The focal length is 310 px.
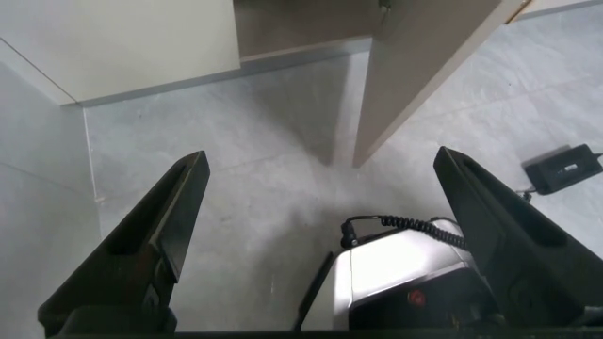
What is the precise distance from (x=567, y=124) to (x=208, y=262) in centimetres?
119.0

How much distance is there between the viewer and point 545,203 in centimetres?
90.1

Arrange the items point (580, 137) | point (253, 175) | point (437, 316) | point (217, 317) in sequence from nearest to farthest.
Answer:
point (437, 316), point (217, 317), point (253, 175), point (580, 137)

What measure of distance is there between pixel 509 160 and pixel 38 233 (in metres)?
1.186

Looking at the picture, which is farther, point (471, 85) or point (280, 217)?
point (471, 85)

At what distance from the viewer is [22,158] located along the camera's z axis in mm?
554

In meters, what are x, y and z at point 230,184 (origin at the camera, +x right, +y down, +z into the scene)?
(-0.185, 0.027, 0.817)

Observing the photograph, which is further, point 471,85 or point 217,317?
point 471,85

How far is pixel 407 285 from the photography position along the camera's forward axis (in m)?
0.547

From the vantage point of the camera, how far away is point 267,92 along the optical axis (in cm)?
91.0

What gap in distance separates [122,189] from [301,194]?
0.459 m

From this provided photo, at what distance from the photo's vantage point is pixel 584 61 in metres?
1.075

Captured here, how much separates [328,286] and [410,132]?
577mm

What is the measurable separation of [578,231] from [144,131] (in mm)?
1273

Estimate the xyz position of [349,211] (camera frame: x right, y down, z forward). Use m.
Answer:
(0.132, 0.102, 0.830)

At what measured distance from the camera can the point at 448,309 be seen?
0.532 m

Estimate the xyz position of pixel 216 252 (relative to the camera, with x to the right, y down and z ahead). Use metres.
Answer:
(-0.208, 0.196, 0.759)

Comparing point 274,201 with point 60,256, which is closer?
point 60,256

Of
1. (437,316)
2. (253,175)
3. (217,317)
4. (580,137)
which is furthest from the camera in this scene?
(580,137)

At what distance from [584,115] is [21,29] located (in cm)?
150.2

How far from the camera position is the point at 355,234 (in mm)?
594

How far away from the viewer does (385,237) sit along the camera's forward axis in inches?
22.17

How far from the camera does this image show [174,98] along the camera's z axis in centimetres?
87.1
